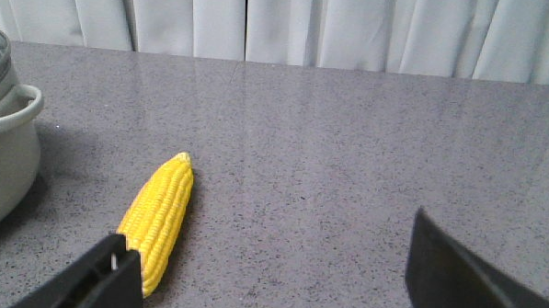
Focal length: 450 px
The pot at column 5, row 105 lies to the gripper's left.
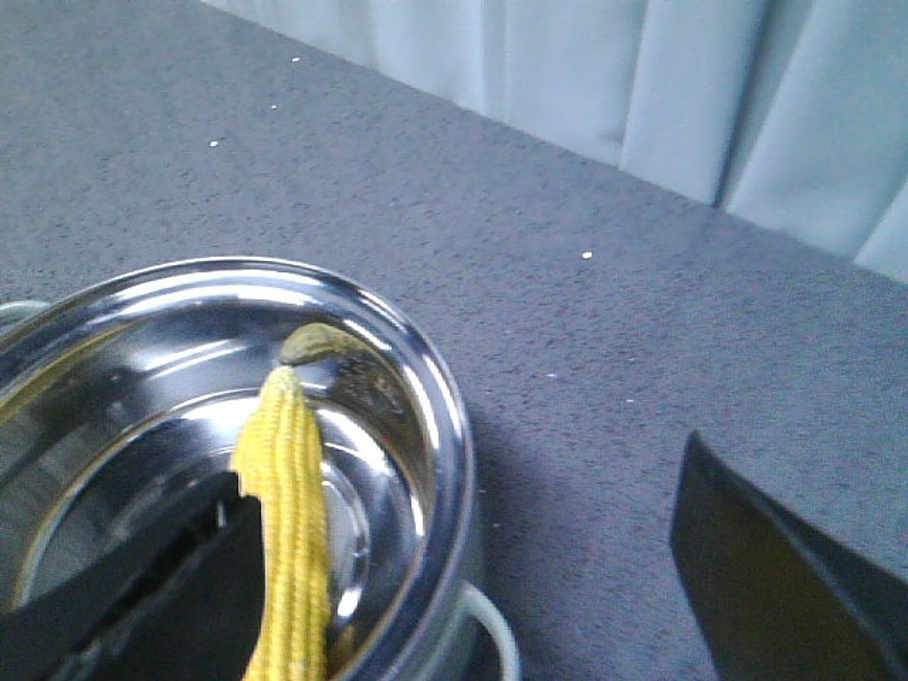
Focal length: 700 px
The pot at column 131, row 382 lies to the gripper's left.
